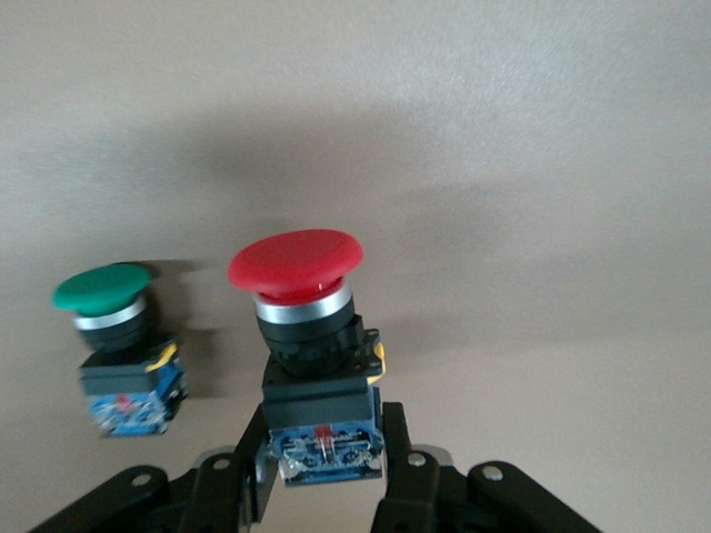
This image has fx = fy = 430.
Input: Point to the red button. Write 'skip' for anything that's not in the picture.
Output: (314, 344)
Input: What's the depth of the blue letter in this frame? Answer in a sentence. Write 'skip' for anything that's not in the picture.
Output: skip
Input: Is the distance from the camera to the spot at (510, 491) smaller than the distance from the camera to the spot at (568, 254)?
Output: yes
